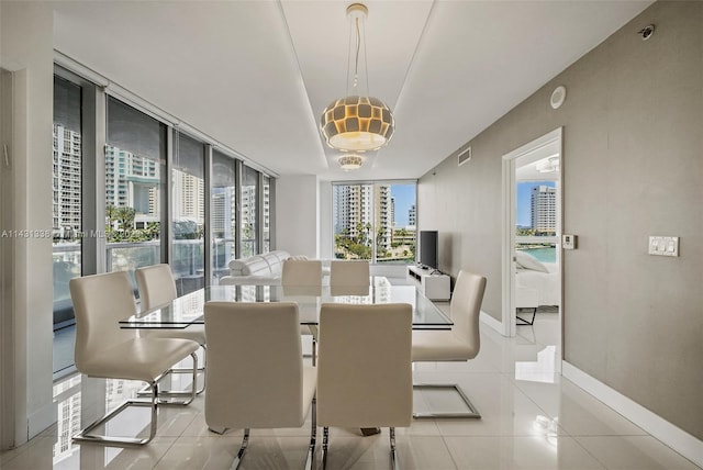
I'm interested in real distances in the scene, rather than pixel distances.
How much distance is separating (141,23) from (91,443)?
2529mm

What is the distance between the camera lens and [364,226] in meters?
9.24

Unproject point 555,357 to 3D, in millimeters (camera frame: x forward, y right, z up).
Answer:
(3420, 1954, -1175)

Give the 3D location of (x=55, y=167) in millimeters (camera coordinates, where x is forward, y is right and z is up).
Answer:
(2781, -2309, 527)

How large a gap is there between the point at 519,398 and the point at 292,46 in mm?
3021

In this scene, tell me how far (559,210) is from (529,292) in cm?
202

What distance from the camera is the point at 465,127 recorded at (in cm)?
459

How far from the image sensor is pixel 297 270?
3637 millimetres

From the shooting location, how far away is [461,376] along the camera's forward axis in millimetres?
2992

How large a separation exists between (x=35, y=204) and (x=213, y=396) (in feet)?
5.31

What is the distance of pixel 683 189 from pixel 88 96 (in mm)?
4289

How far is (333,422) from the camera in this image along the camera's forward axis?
1594 millimetres

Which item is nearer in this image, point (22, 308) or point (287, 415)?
point (287, 415)

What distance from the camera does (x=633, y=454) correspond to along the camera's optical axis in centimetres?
192

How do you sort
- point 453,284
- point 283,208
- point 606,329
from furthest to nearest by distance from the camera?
point 283,208 → point 453,284 → point 606,329

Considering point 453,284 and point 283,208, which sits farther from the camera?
point 283,208

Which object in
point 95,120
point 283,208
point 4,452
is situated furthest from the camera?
point 283,208

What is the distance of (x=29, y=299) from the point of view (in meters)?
2.03

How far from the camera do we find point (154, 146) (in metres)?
3.94

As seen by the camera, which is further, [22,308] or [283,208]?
[283,208]

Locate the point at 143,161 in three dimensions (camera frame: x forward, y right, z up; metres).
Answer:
(3.71, -2.17, 0.76)

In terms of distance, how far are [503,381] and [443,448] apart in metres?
1.15

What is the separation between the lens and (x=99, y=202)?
3.08 metres
